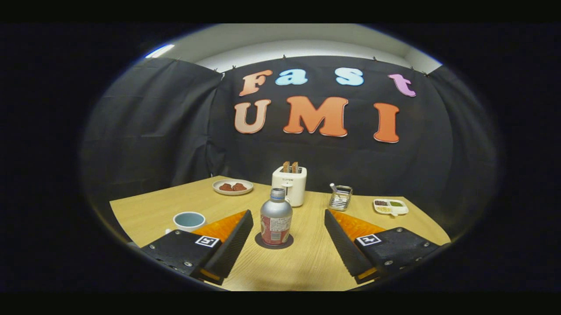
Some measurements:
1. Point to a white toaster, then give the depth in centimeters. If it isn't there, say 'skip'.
(290, 184), 53.1 cm
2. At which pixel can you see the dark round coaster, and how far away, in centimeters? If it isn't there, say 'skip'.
(275, 246), 30.3 cm
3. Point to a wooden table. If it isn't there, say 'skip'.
(307, 262)
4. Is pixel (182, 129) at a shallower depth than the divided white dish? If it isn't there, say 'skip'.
No
